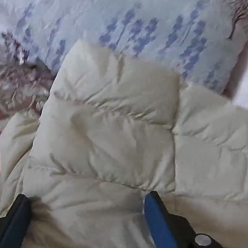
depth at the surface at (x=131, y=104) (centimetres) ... 14.5
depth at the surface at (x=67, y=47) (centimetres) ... 21.3
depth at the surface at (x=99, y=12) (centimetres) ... 19.8
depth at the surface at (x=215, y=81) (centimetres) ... 25.0
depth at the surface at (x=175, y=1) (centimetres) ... 19.6
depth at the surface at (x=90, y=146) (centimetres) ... 12.5
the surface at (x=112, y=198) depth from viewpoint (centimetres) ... 11.4
